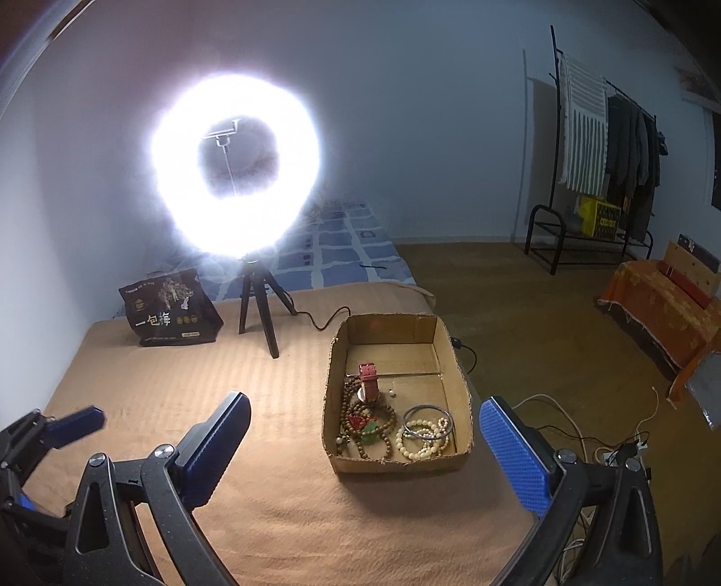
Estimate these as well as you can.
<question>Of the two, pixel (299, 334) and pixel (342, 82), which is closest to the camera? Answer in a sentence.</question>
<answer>It looks like pixel (299, 334) is nearer.</answer>
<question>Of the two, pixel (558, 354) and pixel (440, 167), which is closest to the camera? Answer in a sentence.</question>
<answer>It looks like pixel (558, 354) is nearer.</answer>
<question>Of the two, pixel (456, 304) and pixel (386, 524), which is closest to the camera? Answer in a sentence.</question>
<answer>It looks like pixel (386, 524) is nearer.</answer>
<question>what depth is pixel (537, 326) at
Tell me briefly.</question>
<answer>Maybe 105.4 centimeters.</answer>
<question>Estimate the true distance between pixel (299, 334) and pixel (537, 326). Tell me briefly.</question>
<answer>About 103.6 centimeters, straight-line.</answer>
